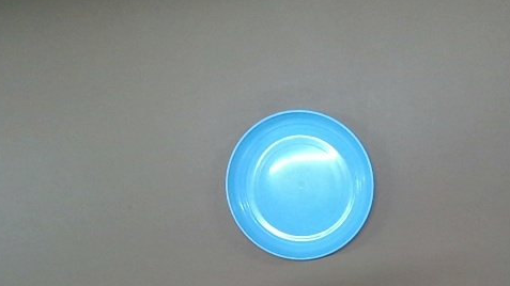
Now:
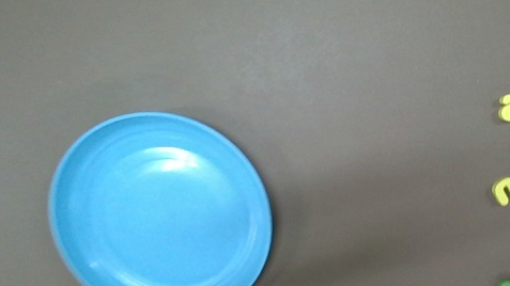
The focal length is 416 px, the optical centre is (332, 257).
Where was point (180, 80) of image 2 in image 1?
[325, 94]
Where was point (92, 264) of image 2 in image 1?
[242, 206]
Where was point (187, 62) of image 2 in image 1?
[333, 83]
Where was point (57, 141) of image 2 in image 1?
[238, 124]
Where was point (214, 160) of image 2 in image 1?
[339, 148]
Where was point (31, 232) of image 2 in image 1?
[205, 183]
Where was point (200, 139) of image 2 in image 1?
[333, 132]
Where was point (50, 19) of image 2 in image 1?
[254, 49]
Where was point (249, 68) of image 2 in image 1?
[372, 91]
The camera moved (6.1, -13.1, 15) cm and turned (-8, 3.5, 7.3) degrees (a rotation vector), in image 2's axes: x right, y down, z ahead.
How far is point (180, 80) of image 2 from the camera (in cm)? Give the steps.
Match in image 1: (325, 94)
Lens distortion: small
With the camera's turn undone = (325, 94) rotated by (8, -3.5, -7.3) degrees = (272, 26)
Shift in x = 272 - 180 = 92 px
Pixels from centre = 272 - 332 = -60 px
Depth = (focal length * move right - pixels from centre * move ahead) / shift = (416 * 6.1 - (-60) * 15) / 92 = (2537.6 - (-900)) / 92 = 3437.6 / 92 = 37.4 cm
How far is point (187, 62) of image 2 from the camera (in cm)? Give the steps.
Match in image 1: (333, 83)
Lens distortion: small
With the camera's turn undone = (333, 83) rotated by (8, -3.5, -7.3) degrees = (279, 12)
Shift in x = 279 - 187 = 92 px
Pixels from centre = 279 - 332 = -53 px
Depth = (focal length * move right - pixels from centre * move ahead) / shift = (416 * 6.1 - (-53) * 15) / 92 = (2537.6 - (-795)) / 92 = 3332.6 / 92 = 36.2 cm
